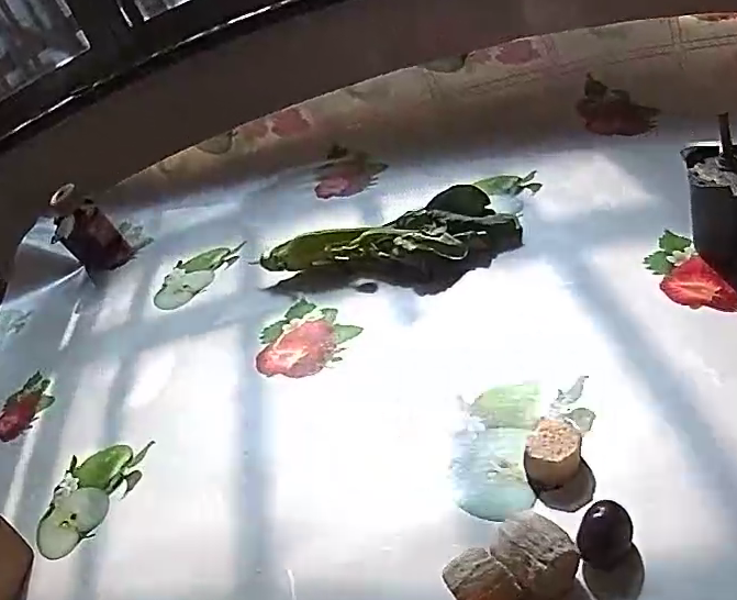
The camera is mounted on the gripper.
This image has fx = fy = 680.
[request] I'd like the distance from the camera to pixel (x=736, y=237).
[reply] Pixel (x=736, y=237) has a depth from the camera of 36.0 cm.
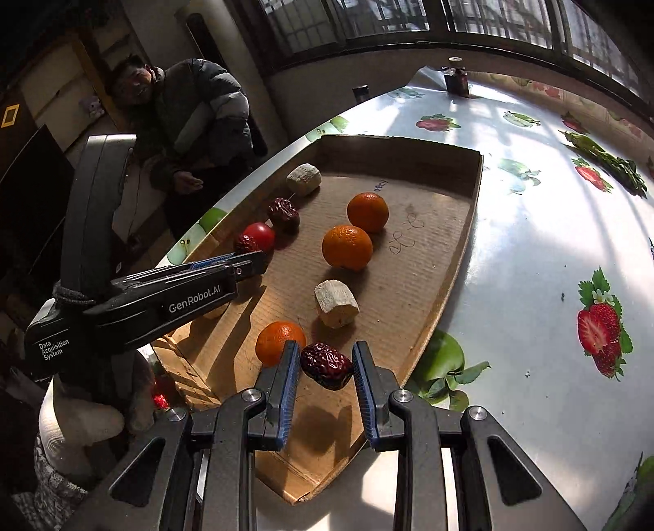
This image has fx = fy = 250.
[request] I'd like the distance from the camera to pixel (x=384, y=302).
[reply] Pixel (x=384, y=302) has a depth from the camera of 16.5 cm.
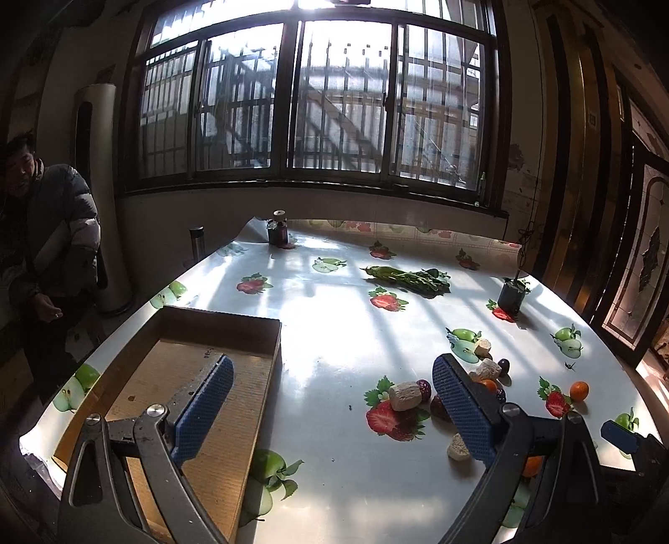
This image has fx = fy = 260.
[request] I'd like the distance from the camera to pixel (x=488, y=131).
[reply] Pixel (x=488, y=131) has a depth from the camera of 110.6 cm.
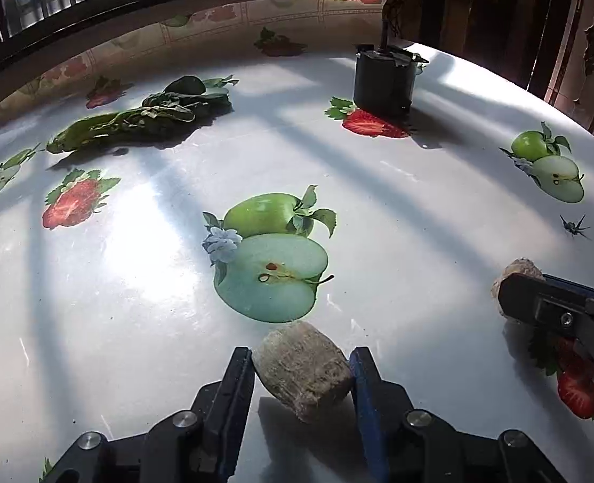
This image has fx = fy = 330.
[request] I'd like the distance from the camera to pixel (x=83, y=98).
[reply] Pixel (x=83, y=98) has a depth from the camera of 37.9 cm.
